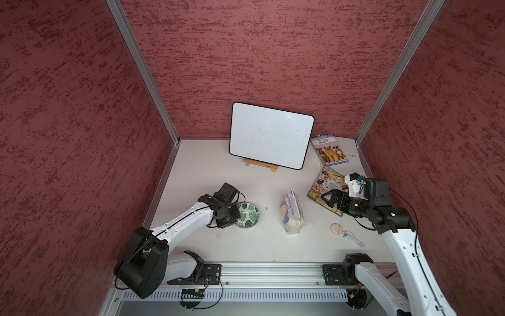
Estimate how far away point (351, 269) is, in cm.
66.8
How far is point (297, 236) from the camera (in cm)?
84.9
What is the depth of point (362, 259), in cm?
66.1
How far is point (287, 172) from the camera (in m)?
1.075
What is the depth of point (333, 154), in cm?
112.8
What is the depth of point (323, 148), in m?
1.161
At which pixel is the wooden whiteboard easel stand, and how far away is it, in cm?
(274, 168), 105.1 cm
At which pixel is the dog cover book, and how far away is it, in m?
(330, 153), 1.131 m
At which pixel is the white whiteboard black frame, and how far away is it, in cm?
(278, 139), 97.5 cm
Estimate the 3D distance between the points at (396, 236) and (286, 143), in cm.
60.5
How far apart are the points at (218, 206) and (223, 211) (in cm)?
3.9
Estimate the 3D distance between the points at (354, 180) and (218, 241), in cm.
61.9
